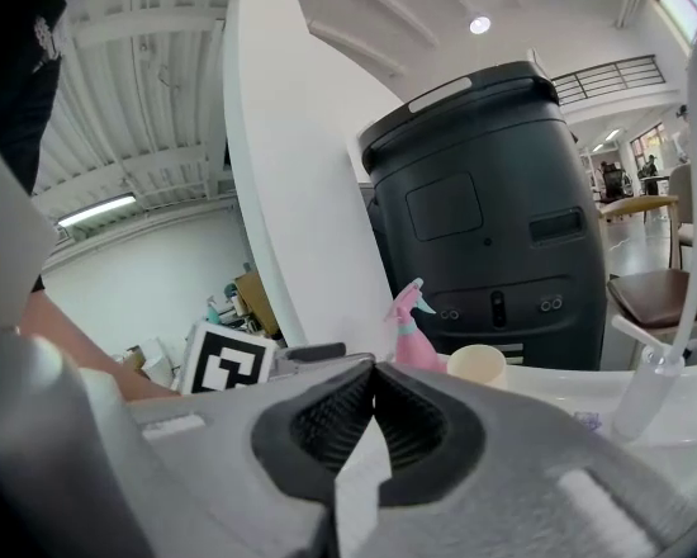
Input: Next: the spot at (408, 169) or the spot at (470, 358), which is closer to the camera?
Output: spot at (470, 358)
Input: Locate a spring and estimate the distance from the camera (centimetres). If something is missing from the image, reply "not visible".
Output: not visible
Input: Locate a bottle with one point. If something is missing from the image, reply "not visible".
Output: (411, 327)
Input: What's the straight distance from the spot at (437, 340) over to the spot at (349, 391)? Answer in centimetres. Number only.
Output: 47.2
